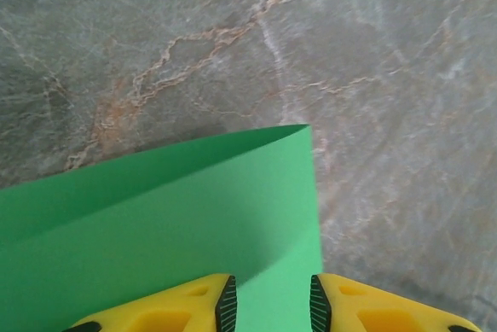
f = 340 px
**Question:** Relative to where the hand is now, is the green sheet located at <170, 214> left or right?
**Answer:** left

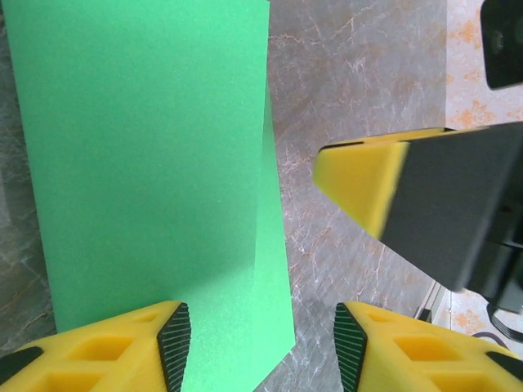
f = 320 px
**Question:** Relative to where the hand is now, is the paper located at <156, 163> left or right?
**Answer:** left

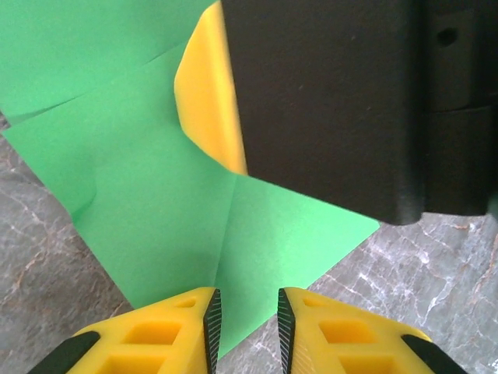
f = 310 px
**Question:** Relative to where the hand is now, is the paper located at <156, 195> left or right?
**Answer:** left

